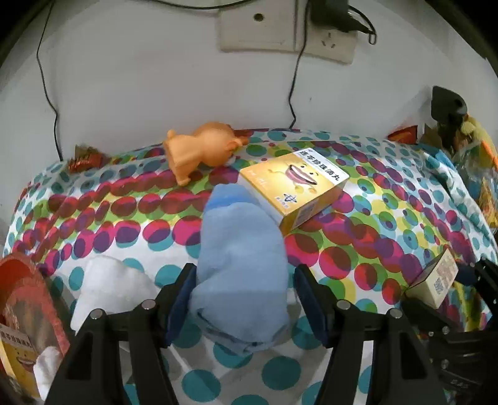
Operator: Jaw opening for the soft light-blue folded sock in inches?
Robot: around 1.9 inches
Operator: Determine whether the soft light-blue folded sock or the orange rubber animal toy is closer to the camera.
Robot: the soft light-blue folded sock
Operator: Determine the distance from the soft light-blue folded sock at column 240, row 274 to the orange rubber animal toy at column 202, row 150. Give it in inches.
Robot: around 4.8 inches
